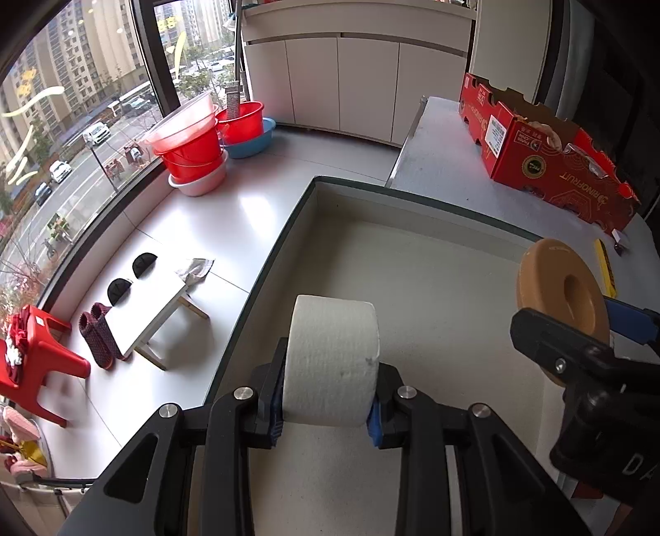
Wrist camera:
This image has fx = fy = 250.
What is the depth value of the spot at (405, 258)?
Roughly 17 cm.
How far away does the spot at (449, 158) sit from the point where this was shot?
Close to 26 cm.
In this image, is the spot at (315, 248) over 7 cm away from the camera? (yes/no)
Yes
